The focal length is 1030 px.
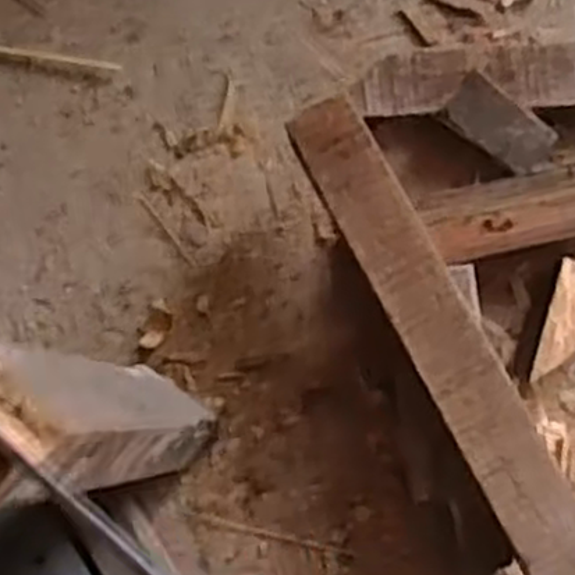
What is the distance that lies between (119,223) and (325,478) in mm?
252

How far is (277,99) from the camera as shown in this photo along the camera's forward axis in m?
0.815

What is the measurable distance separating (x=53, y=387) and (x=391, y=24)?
18.94 inches

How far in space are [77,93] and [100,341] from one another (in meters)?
0.202

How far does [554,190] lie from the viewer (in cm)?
75.0

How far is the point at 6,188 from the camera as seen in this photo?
0.842 meters

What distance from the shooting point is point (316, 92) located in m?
0.813

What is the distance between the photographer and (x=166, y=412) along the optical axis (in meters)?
0.607

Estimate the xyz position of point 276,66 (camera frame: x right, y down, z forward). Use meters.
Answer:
(-0.009, -0.174, 0.825)

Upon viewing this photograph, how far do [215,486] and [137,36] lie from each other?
36.5cm

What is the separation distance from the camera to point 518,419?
0.642 metres

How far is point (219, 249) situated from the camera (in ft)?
2.624

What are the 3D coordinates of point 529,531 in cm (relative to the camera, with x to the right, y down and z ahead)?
(14.8, 14.9, 62.8)

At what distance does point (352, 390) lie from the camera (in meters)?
0.746

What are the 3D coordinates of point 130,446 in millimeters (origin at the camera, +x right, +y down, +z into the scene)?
(-84, 85, 549)

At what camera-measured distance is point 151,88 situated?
2.708ft
